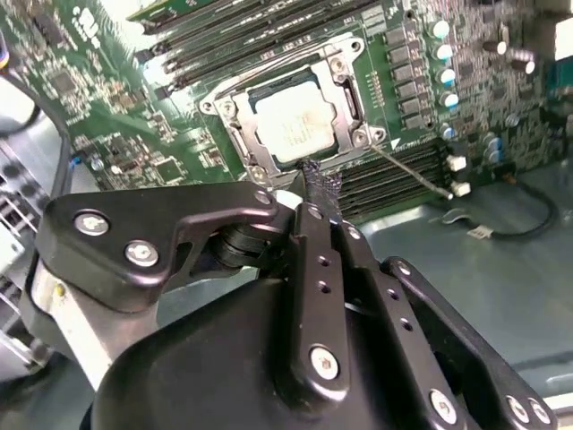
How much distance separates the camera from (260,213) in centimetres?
10.7

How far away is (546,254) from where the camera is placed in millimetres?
188

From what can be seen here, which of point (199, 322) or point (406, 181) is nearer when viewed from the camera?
point (199, 322)

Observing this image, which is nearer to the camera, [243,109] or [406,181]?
[243,109]

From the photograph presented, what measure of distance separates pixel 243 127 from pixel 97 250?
0.163 meters

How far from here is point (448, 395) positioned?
6.7cm

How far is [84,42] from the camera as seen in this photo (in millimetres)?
199

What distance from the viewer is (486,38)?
198 mm

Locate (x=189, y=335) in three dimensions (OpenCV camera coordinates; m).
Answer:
(-0.017, 0.022, 0.063)

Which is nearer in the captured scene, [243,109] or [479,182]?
[243,109]

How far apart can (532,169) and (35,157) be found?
347mm

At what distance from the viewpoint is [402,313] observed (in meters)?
0.086

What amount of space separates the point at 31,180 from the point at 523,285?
0.325 m

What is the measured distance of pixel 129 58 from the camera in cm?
20.4

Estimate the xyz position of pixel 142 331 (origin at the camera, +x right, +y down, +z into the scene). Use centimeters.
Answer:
(-2.8, 2.3, 6.9)

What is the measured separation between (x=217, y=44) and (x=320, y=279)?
0.164 meters

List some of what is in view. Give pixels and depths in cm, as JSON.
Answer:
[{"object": "cpu", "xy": [292, 122], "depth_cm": 21.5}, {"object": "thin lever", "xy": [413, 170], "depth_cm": 23.9}, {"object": "socket", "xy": [232, 125], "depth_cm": 22.0}]

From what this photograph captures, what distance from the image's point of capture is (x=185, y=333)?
63 mm
